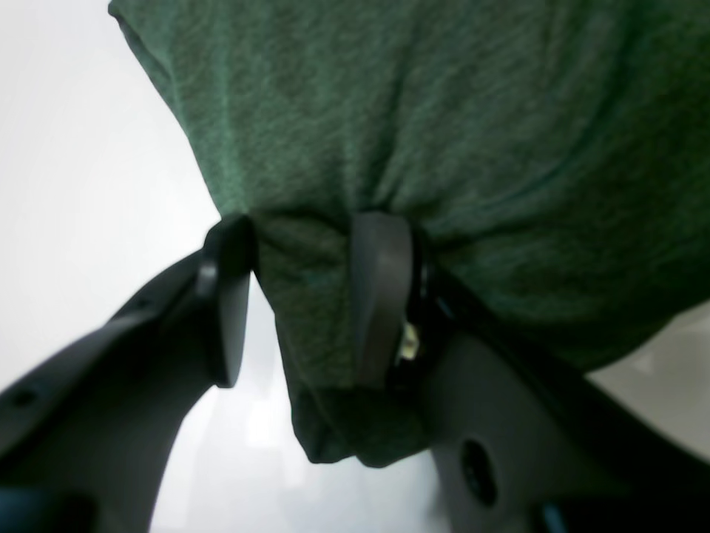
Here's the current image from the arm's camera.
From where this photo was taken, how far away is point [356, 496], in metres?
The camera is 0.121 metres from point [356, 496].

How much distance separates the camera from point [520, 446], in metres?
I'd estimate 0.064 metres.

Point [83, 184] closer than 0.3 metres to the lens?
yes

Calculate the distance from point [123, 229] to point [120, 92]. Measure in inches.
About 2.0 inches, straight-line.

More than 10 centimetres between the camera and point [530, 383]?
no

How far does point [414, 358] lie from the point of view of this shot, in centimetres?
It's roughly 9.1 centimetres from the lens.

